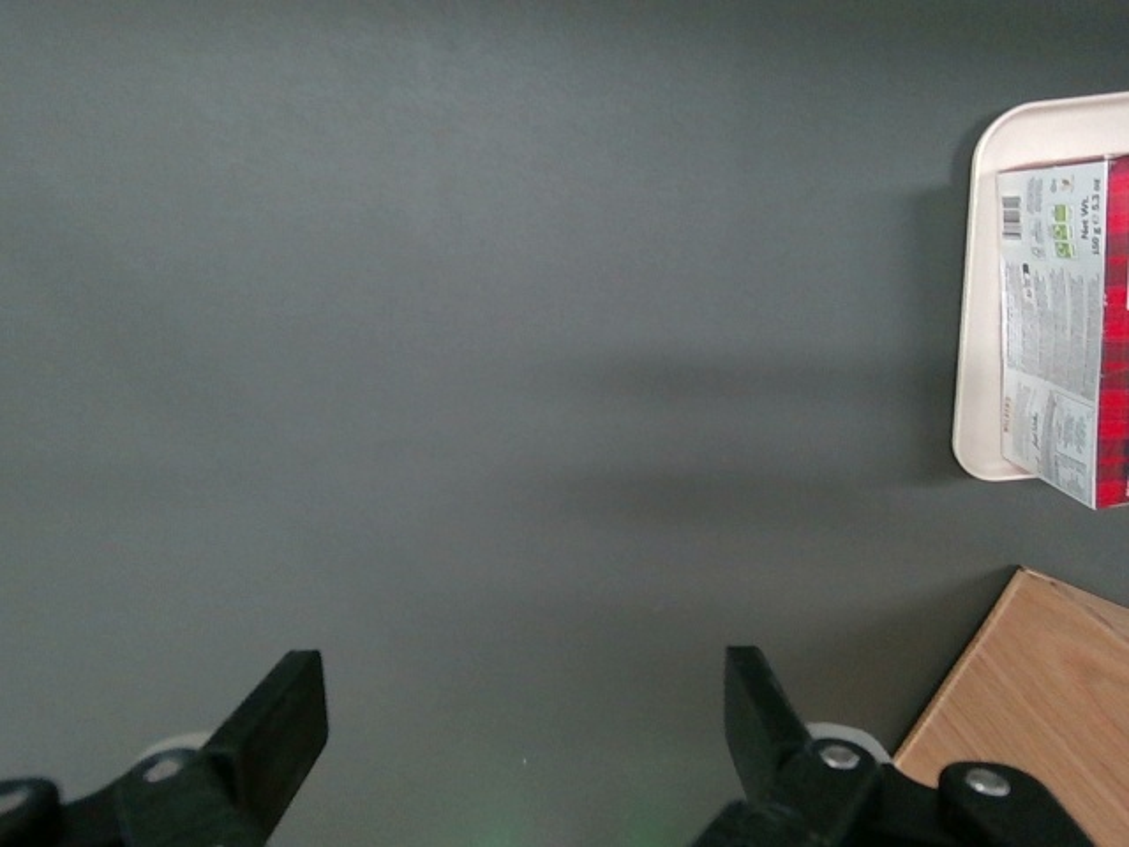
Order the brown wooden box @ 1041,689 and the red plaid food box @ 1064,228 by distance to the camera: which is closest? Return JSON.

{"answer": "red plaid food box"}

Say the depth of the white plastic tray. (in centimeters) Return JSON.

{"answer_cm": 45.2}

